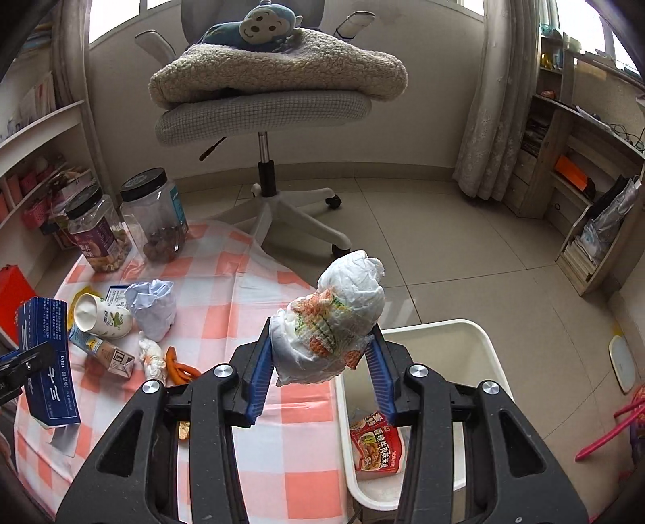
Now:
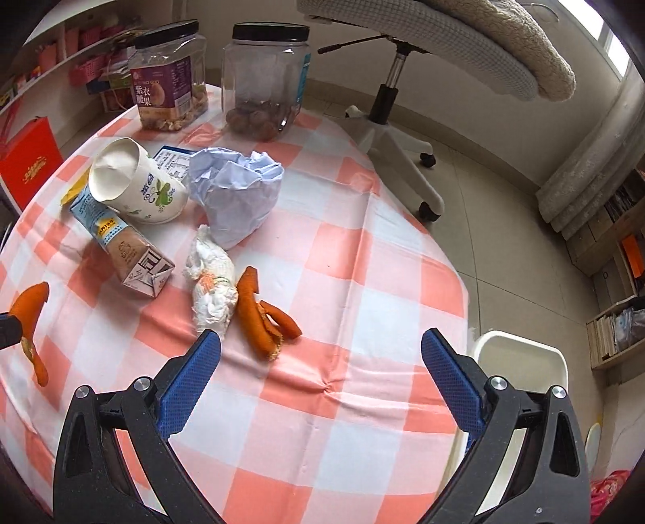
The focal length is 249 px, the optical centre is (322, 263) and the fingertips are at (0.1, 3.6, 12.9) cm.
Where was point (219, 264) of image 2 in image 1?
[151, 349]
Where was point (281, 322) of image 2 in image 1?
[188, 372]
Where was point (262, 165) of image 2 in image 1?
[157, 288]
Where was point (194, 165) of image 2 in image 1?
[128, 296]
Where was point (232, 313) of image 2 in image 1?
[166, 374]
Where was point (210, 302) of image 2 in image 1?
[150, 369]
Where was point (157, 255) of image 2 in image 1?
[122, 353]
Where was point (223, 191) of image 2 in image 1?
[141, 310]
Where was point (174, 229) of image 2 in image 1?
[131, 337]
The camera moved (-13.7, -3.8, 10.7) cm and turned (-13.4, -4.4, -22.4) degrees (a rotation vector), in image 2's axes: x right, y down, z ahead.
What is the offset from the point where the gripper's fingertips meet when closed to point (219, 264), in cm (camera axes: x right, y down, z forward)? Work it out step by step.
Match in image 1: (151, 349)
Lens distortion: too large to triangulate
Estimated depth ≈ 16.6 cm
Right of the camera ≈ -7.3 cm
Down from the camera ≈ 0.1 cm
Offset = (right, down, depth) - fingertips = (-7.3, 0.1, 16.6) - (0.1, 3.6, 12.9) = (-7.4, -3.5, 3.7) cm
Between the fingers? no
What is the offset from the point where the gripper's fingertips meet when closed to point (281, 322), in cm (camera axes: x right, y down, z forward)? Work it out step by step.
Match in image 1: (188, 372)
Lens distortion: too large to triangulate
Estimated depth ≈ 16.7 cm
Right of the camera ≈ -2.9 cm
Down from the camera ≈ 4.1 cm
Offset = (right, down, depth) - fingertips = (-2.9, 4.1, 16.7) - (0.1, 3.6, 12.9) = (-3.0, 0.5, 3.8) cm
Between the fingers? no
